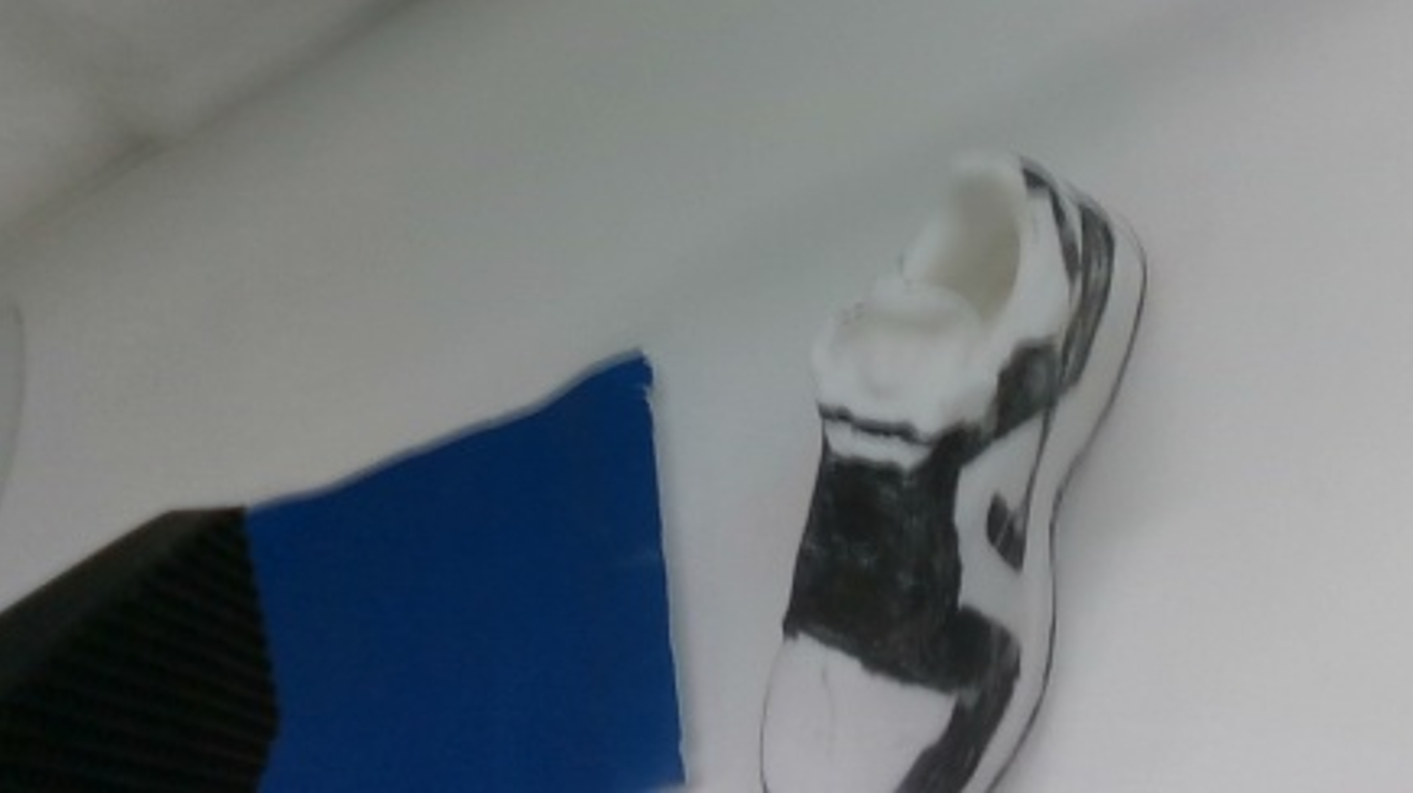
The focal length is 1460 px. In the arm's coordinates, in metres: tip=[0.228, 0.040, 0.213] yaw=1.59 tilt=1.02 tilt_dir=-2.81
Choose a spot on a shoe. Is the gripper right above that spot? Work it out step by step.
Shoe: at (946, 485)
Spot straight below the gripper: below the picture
Gap right in the picture ≈ -0.056 m
Gap up in the picture ≈ 0.084 m
Picture right, in the arm's axes = (cos(yaw), sin(yaw)) = (cos(1.59), sin(1.59)) = (-0.019, 1.000)
Picture up, in the arm's axes = (-sin(yaw), cos(yaw)) = (-1.000, -0.019)
Move = gap right · picture right + gap up · picture up = -0.056 · (-0.019, 1.000) + 0.084 · (-1.000, -0.019) = (-0.083, -0.058) m
Goal = tip + move = (0.228, 0.040) + (-0.083, -0.058) = (0.145, -0.018) m
Distance to move = √((-0.083)² + (-0.058)²) = 0.101 m
Lined up (within 0.02 m)? 0.101 ≥ 0.02, so no
